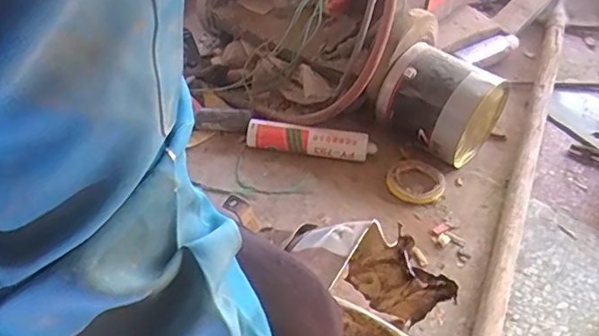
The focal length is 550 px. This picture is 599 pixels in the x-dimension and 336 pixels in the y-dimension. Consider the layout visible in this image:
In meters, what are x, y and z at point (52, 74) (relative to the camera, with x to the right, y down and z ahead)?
(-0.090, -0.034, 0.200)

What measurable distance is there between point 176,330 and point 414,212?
67.3 centimetres

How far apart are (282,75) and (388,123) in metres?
0.22

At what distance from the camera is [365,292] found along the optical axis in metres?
0.73

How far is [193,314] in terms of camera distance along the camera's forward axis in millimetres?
246

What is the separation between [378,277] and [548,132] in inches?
22.13

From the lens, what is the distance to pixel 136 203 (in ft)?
0.80

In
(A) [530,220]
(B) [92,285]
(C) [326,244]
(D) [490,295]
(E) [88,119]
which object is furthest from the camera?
(A) [530,220]

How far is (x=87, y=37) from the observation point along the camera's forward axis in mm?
207

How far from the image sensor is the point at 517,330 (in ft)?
2.39

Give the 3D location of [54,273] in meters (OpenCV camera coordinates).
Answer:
(-0.104, 0.045, 0.232)

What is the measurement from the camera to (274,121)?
0.97m

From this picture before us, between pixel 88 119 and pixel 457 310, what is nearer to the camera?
pixel 88 119

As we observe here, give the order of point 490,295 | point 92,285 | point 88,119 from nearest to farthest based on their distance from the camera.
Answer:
point 88,119
point 92,285
point 490,295

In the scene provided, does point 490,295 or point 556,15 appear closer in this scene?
point 490,295

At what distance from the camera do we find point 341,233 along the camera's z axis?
2.117 feet

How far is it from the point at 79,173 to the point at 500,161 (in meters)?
0.88

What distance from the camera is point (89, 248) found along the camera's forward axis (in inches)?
9.19

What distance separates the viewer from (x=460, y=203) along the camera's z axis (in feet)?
2.98

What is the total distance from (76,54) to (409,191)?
75.2 cm

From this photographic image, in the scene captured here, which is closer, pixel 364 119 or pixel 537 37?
pixel 364 119

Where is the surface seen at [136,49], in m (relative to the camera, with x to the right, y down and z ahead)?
(-0.065, -0.047, 0.219)

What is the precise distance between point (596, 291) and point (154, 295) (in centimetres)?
72.4
